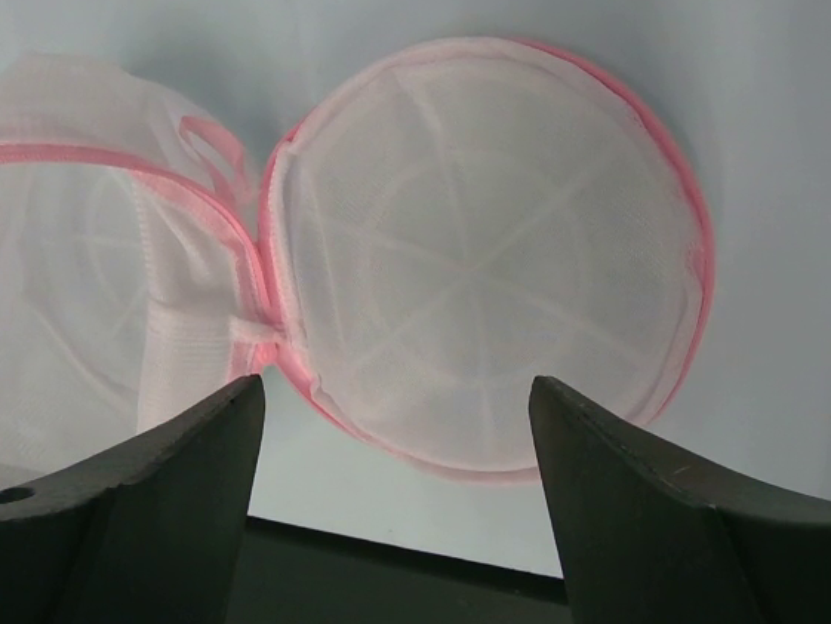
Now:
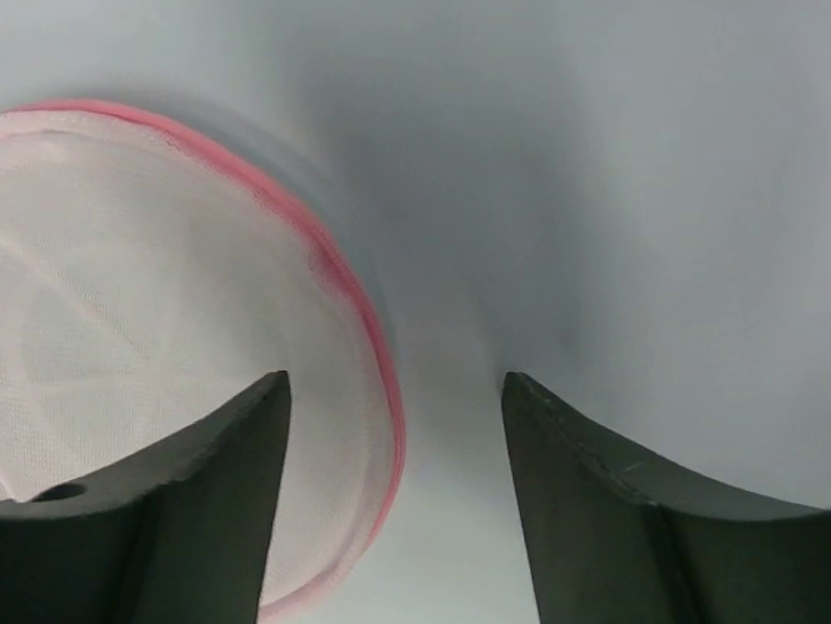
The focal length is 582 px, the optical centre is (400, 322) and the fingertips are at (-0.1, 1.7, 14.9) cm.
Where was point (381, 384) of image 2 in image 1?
[686, 351]
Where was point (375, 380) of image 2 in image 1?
[682, 347]
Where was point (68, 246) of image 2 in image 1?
[477, 148]
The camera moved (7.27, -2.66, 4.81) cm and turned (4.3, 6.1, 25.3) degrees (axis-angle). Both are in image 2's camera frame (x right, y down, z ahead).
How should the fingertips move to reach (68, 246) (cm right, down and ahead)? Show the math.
In image 1: (477, 148)
Lens distortion: small
Without the rotation = (477, 148) rotated by (-4.3, -6.1, -25.3) degrees = (345, 191)
Disparity in x = 345 - 68 = 277 px
Pixels from centre = 345 - 400 = -55 px
Depth = (focal length · move right - pixels from centre · move ahead) / disparity = (582 · 7.27 - (-55) · 4.81) / 277 = (4231.14 - (-264.55)) / 277 = 4495.69 / 277 = 16.2 cm
Right of the camera ≈ -9.4 cm
Down from the camera ≈ -2.1 cm
Offset = (right, down, depth) - fingertips = (-9.4, -2.1, 16.2) - (-0.1, 1.7, 14.9) = (-9.3, -3.8, 1.3) cm
Between the fingers? no
